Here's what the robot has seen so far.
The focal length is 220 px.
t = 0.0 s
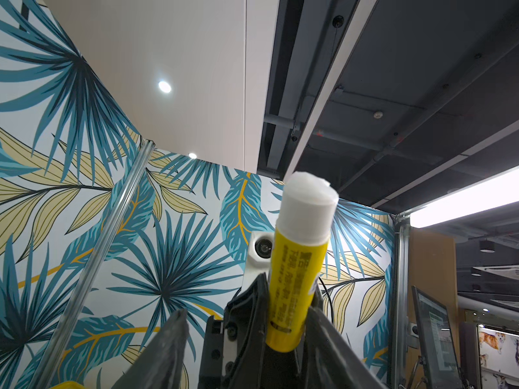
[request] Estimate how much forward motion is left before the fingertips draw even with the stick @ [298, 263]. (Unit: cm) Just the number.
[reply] 0.9
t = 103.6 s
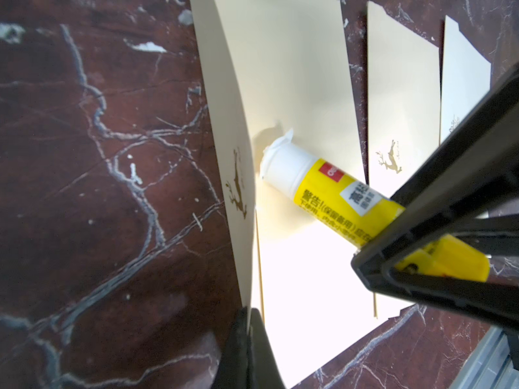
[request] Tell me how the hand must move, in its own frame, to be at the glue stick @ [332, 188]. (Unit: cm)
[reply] right 3.8; up 4.6; forward 2.5
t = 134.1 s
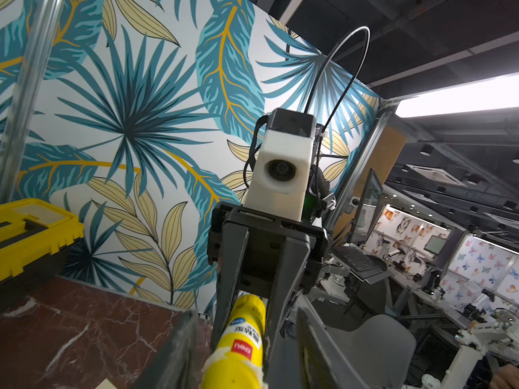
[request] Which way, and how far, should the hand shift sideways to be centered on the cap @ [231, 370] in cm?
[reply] left 0.6
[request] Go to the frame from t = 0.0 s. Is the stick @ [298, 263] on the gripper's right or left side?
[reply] right
